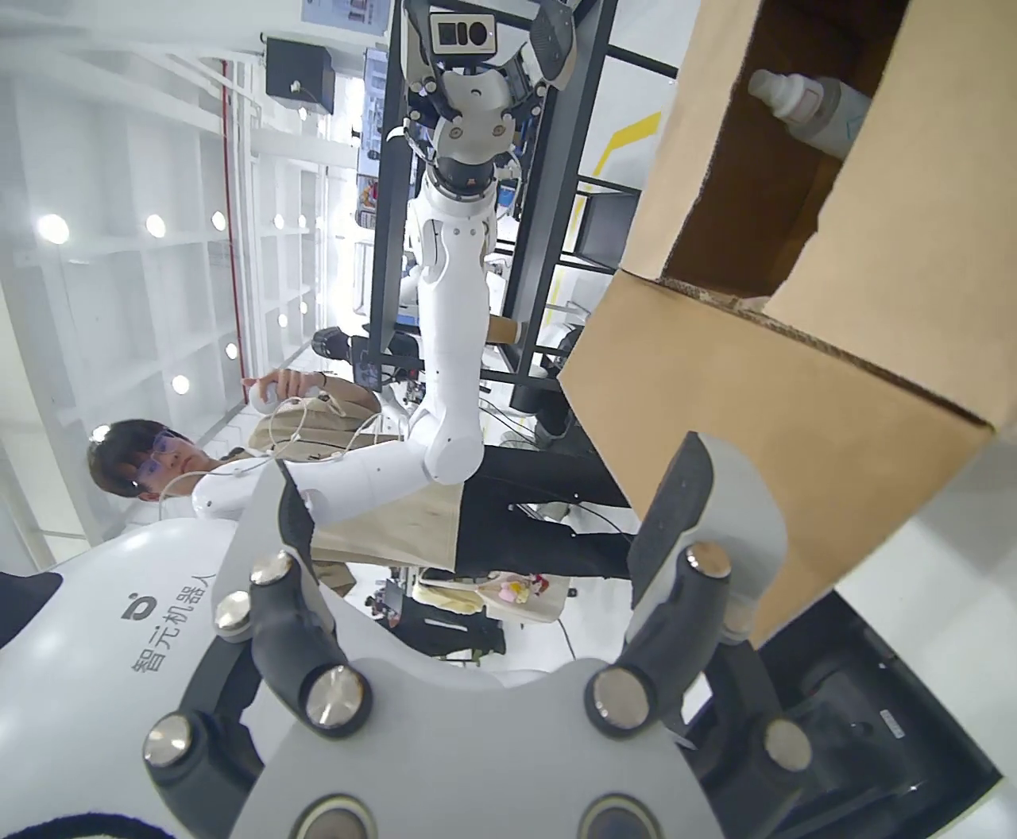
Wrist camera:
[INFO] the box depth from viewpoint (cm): 14
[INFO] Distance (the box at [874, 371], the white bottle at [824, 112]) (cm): 21
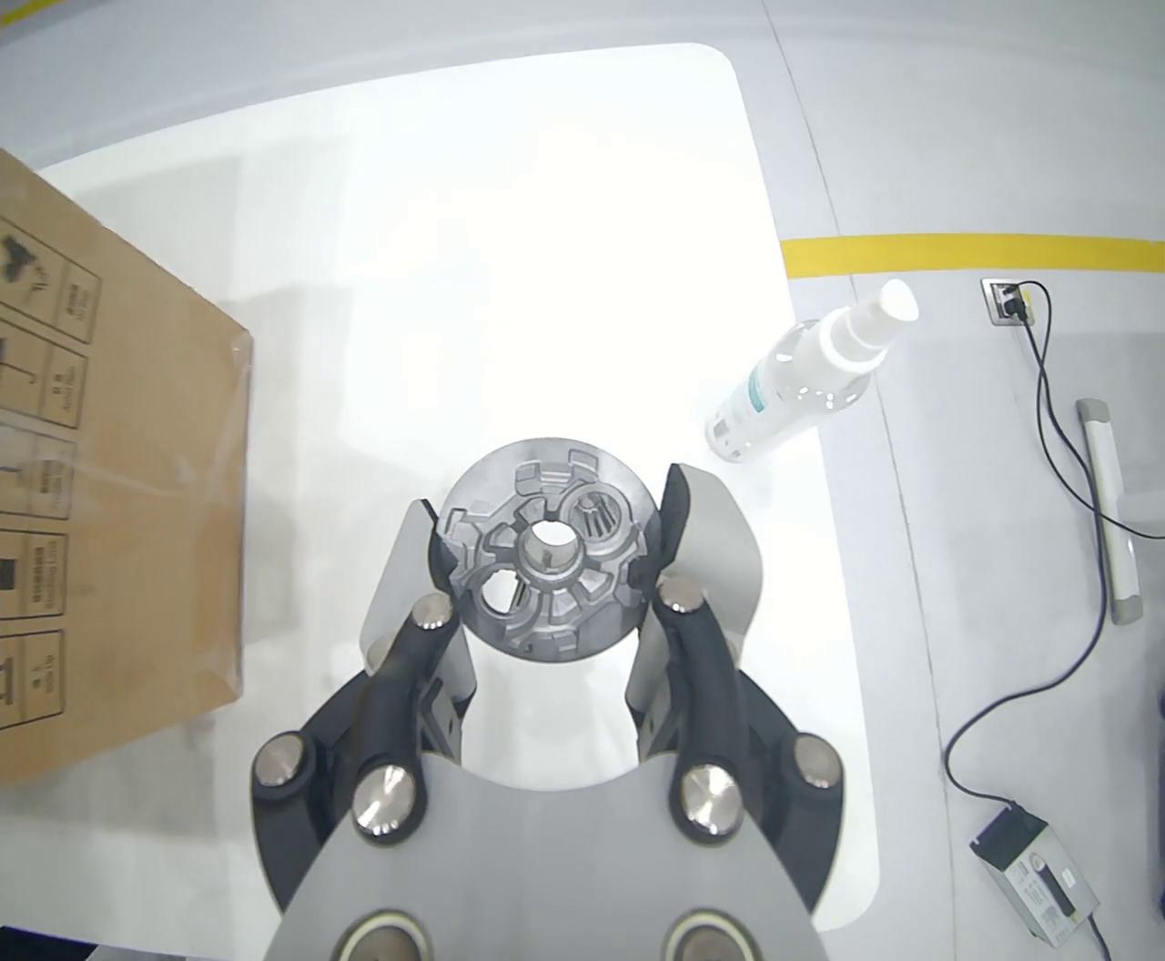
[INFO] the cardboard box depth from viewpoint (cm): 19
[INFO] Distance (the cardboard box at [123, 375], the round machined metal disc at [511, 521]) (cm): 22
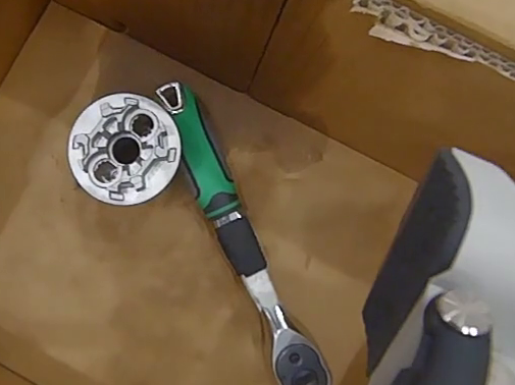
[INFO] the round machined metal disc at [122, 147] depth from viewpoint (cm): 26
